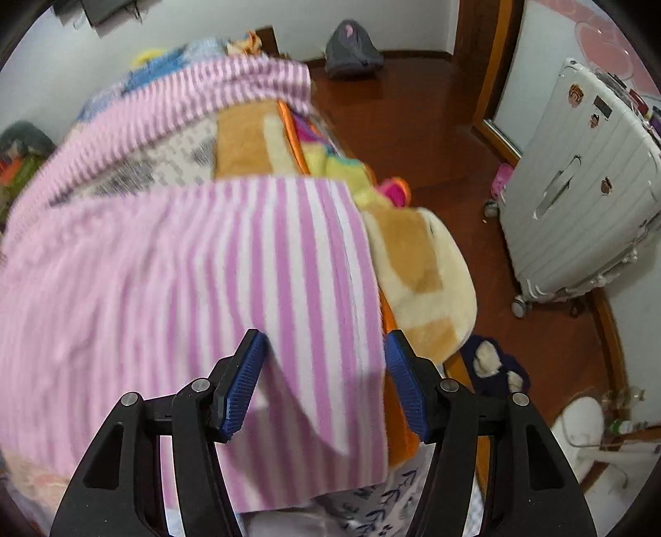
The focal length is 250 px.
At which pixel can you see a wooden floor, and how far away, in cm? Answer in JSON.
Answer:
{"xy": [412, 124], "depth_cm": 89.8}

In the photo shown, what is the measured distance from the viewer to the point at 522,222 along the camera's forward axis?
1.633 ft

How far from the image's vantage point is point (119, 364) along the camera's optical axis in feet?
0.343

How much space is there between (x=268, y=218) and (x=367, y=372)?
103mm

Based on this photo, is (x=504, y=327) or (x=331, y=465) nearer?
(x=331, y=465)

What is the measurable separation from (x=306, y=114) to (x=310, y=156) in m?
0.120

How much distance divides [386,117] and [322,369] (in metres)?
1.120

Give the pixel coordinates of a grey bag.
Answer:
(350, 53)

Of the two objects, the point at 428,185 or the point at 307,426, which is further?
the point at 428,185

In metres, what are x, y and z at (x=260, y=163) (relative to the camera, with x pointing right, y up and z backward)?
(-0.050, 0.088, -0.187)

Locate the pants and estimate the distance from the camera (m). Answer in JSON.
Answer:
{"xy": [207, 268], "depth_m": 0.132}

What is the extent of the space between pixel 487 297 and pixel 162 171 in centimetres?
73.7

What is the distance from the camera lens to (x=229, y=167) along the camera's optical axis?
0.188 metres

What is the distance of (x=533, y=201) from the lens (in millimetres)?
446

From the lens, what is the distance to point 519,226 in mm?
510

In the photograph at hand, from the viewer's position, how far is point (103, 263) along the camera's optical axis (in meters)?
0.128

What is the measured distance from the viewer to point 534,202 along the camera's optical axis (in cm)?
43.9

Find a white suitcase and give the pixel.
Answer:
[578, 198]

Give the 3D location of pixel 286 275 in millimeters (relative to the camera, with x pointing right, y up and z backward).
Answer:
(-19, -1, -132)

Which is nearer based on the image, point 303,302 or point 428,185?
point 303,302

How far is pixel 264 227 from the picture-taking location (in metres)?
0.146
